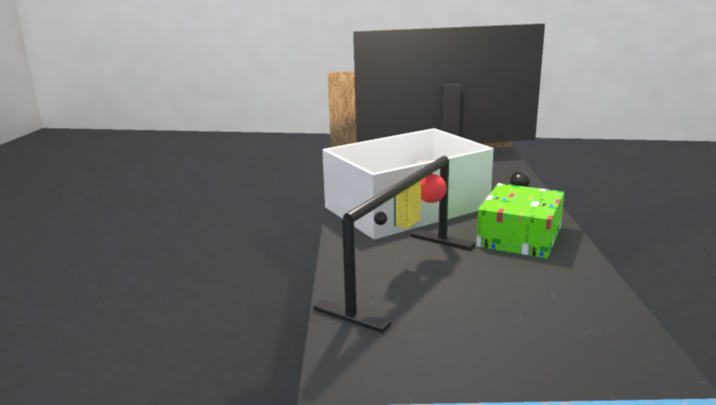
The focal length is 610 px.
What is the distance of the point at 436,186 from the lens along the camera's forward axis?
1.352 metres

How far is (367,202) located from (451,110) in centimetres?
87.1

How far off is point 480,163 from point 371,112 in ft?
1.451

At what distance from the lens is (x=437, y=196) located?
1.359 meters

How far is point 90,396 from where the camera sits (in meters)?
1.995

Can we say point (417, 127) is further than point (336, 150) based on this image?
Yes

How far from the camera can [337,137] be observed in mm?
2293

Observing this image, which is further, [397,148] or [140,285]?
[140,285]

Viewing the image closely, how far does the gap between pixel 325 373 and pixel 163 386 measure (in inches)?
47.77

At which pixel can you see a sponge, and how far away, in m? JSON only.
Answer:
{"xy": [408, 207], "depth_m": 1.300}

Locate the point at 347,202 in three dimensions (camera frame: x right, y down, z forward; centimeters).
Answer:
(-2.8, 0.1, 160.3)

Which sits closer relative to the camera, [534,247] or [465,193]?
[534,247]

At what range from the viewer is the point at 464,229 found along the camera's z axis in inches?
61.57

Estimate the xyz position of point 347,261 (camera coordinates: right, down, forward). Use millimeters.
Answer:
(-19, 110, 1128)

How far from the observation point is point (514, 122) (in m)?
2.000

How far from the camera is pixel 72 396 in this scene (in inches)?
78.64

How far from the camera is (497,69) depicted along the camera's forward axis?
6.322 feet

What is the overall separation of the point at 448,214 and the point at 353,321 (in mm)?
559

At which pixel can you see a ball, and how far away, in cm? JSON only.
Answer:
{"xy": [432, 188], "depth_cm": 135.1}

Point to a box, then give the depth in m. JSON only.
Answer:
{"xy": [520, 220], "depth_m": 1.395}
